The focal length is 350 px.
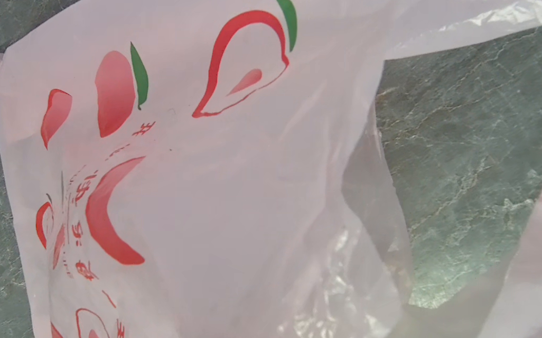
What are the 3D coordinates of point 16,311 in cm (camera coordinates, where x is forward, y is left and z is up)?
(30.9, 25.4, -13.4)

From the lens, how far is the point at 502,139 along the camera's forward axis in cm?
30.4

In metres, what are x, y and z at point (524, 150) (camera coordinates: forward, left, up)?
(0.304, -0.178, 0.012)

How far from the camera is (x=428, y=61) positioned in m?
0.302

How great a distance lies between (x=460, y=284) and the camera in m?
0.306

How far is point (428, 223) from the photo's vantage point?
1.003 feet

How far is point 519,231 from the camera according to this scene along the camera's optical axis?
12.03 inches

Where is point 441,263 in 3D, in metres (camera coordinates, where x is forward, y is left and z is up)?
(0.306, -0.125, -0.068)

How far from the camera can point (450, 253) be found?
12.05 inches

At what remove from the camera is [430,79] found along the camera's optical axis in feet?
0.994

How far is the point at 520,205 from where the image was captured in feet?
1.001

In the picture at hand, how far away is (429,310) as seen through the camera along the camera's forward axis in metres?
0.299
